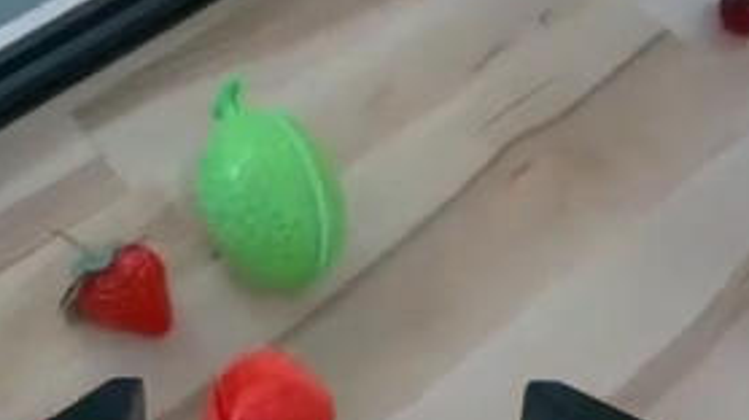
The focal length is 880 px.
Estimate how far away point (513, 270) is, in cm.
34.3
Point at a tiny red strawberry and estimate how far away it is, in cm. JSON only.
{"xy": [122, 289], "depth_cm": 30.1}
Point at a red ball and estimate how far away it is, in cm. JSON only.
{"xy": [270, 418], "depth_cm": 27.8}
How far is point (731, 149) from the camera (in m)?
0.37
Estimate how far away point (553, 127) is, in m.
0.37
